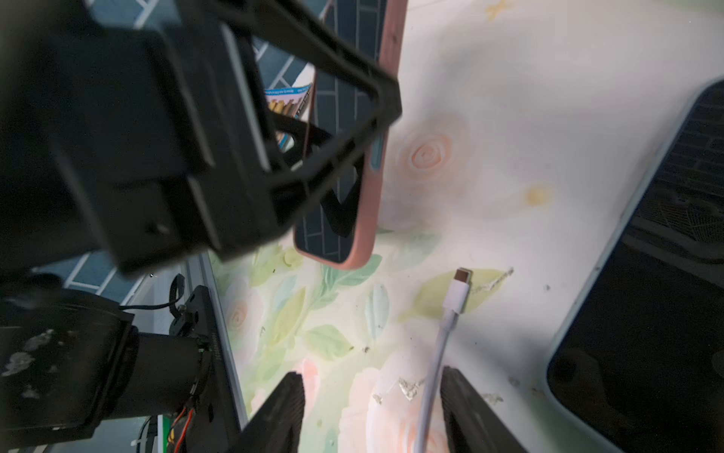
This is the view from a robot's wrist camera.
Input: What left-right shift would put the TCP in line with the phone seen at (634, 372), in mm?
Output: right: 98 mm
